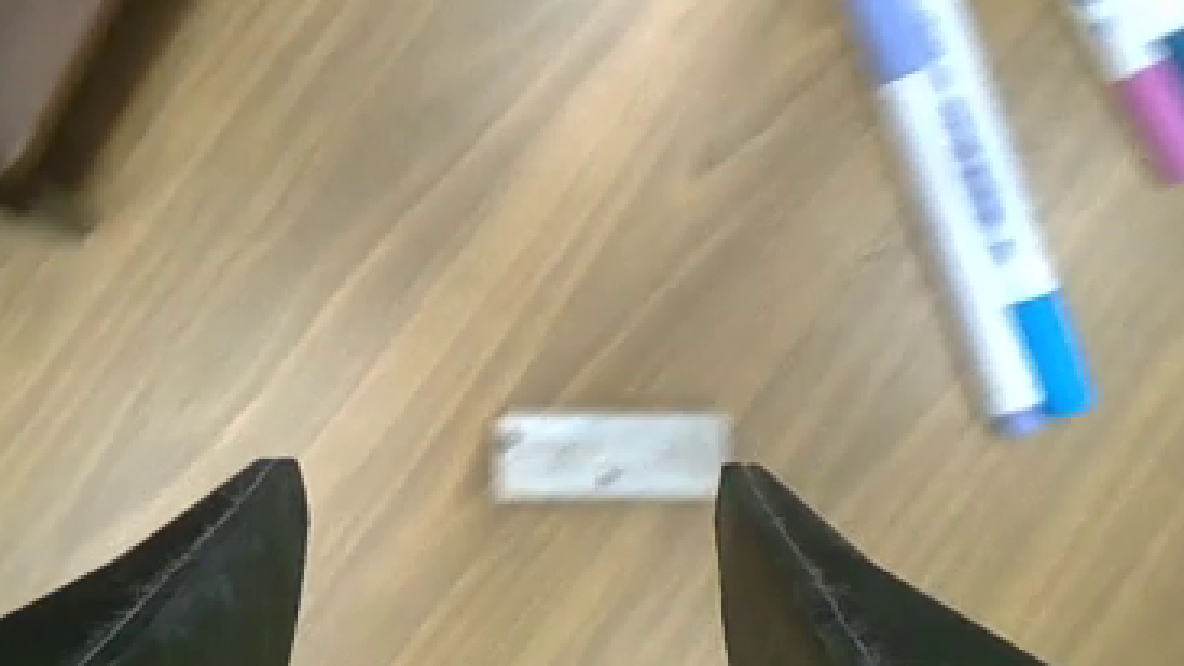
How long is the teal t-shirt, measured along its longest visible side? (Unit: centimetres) I don't see a teal t-shirt.
